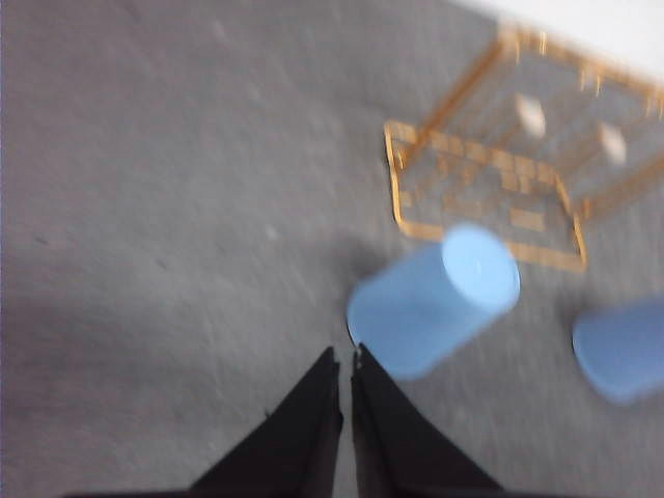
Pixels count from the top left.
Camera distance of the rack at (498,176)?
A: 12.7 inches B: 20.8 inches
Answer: B
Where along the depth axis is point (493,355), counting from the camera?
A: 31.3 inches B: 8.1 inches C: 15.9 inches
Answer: C
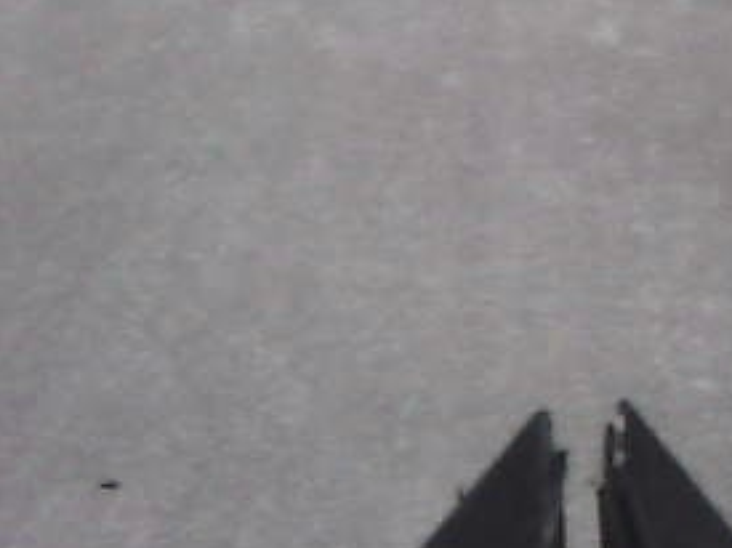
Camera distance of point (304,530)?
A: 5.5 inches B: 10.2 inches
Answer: B
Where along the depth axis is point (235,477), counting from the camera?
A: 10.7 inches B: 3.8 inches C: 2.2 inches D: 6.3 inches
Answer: A
